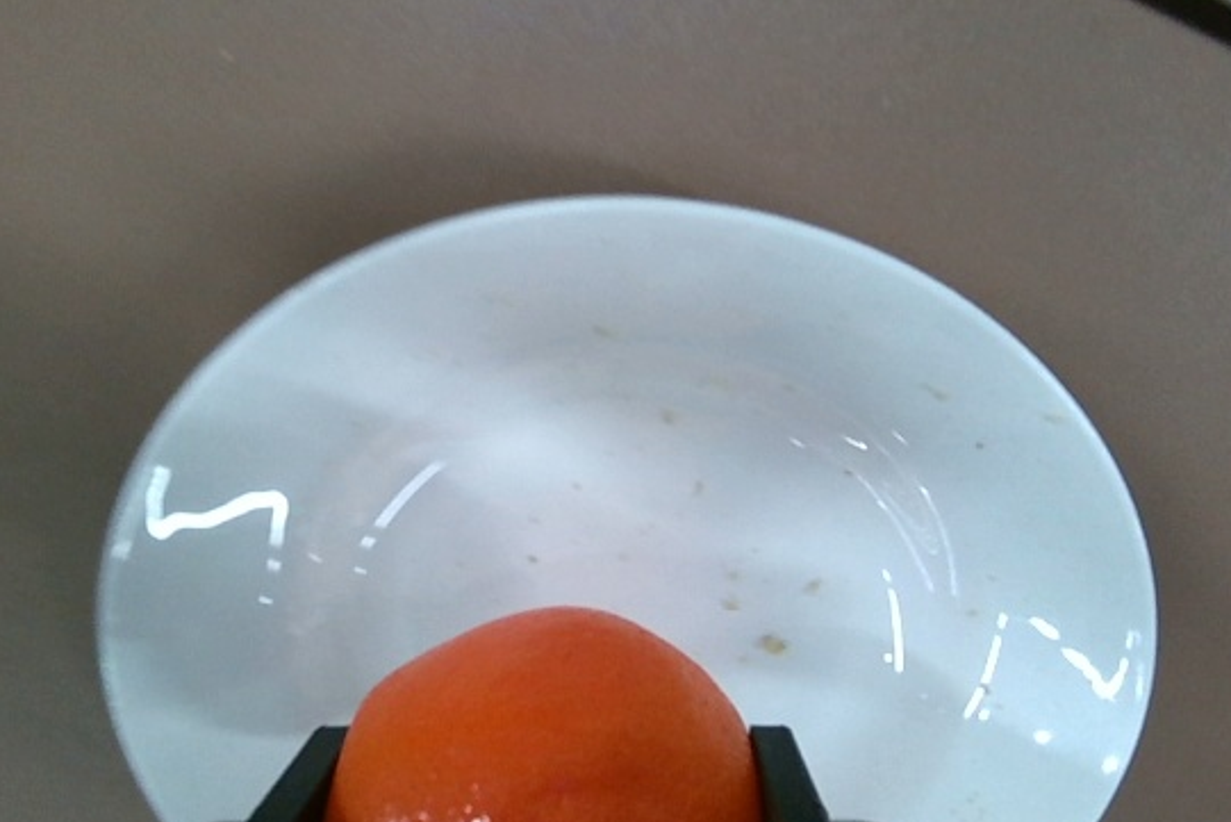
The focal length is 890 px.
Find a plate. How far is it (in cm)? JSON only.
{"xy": [715, 424], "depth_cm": 19.5}
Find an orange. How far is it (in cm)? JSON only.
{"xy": [547, 800], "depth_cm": 11.6}
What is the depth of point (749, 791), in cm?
12.9
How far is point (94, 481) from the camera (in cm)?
21.0
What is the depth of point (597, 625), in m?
0.141
